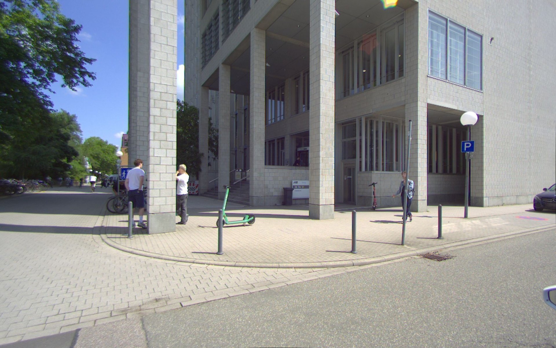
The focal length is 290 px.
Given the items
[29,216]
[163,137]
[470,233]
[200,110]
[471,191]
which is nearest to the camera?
[163,137]

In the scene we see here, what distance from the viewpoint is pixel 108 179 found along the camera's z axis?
196 feet

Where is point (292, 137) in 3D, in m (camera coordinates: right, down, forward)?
(0.96, -2.93, 22.30)

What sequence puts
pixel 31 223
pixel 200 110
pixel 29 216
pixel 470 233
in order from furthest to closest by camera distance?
1. pixel 200 110
2. pixel 29 216
3. pixel 31 223
4. pixel 470 233

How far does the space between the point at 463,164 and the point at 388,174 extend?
25.8 ft

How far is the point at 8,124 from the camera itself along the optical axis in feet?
47.1

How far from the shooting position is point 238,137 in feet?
104

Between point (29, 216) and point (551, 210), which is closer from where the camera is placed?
point (29, 216)

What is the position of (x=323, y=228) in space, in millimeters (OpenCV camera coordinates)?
(1237, 1454, 8160)

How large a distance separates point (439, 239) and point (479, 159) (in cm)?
1100

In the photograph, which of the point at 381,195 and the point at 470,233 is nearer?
the point at 470,233

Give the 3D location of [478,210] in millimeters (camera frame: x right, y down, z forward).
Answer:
(8820, 1484, 12665)

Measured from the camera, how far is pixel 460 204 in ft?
49.7

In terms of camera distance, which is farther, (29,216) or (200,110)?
(200,110)

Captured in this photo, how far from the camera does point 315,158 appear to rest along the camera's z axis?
394 inches

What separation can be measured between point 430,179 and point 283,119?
11.1 metres

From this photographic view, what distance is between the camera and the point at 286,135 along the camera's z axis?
72.2ft

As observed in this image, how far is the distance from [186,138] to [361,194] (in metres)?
19.2

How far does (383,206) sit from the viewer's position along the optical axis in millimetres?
14341

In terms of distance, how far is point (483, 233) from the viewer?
7935 mm

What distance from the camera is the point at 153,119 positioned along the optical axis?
723cm

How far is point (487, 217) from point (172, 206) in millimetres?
11225

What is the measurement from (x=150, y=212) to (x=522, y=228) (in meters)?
10.9
